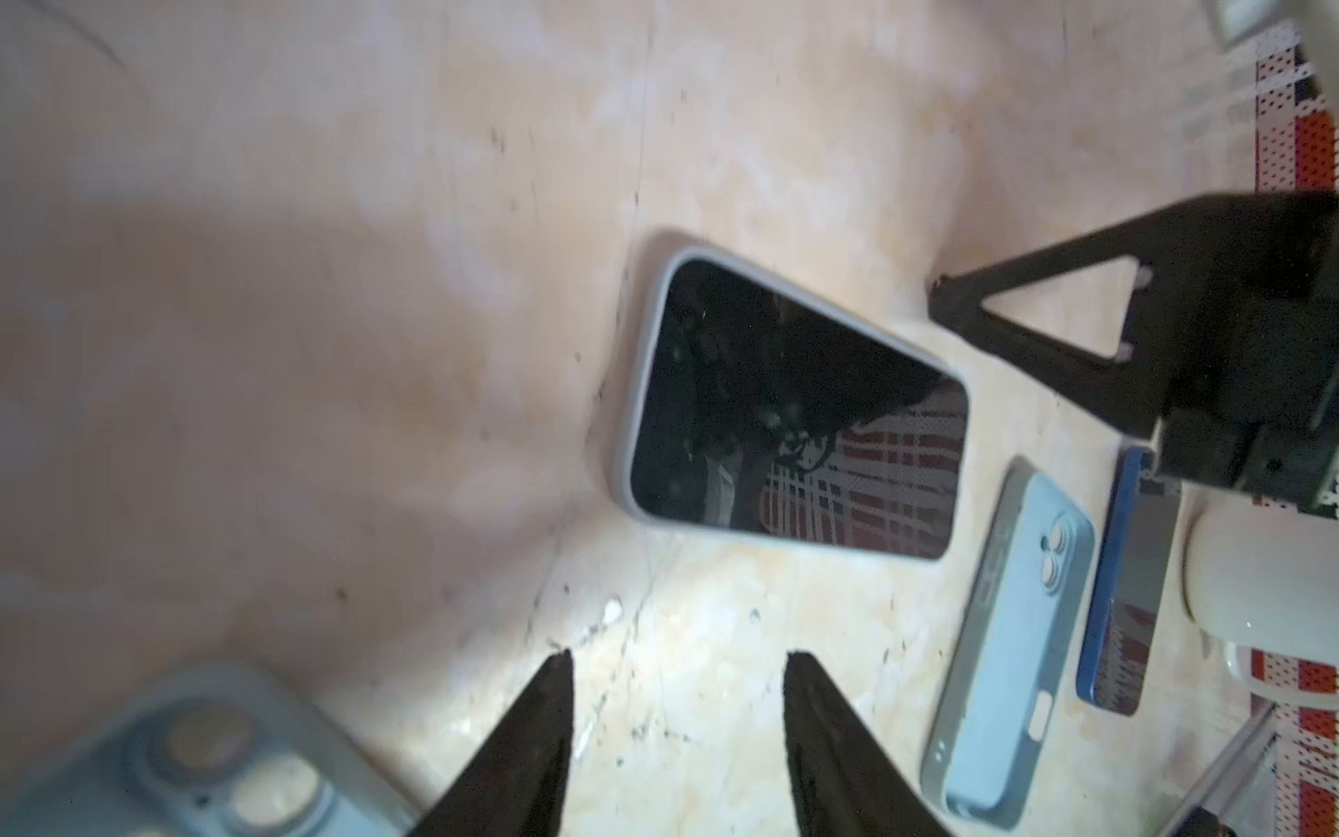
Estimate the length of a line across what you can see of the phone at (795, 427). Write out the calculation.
Real size ≈ 7.5 cm
Opposite edges: (775, 537), (820, 300)
Size in the image = √((820 − 775)² + (537 − 300)²) = 241 px
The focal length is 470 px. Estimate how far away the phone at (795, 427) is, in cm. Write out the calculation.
Distance from the camera = focal length × real size ÷ size in the image = 470 × 7.5 ÷ 241 = 14.6 cm
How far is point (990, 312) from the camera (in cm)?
18.4
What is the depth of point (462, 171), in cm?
11.3
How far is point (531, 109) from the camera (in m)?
0.120
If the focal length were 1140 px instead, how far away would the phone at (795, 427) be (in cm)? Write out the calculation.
Distance from the camera = focal length × real size ÷ size in the image = 1140 × 7.5 ÷ 241 = 35.5 cm
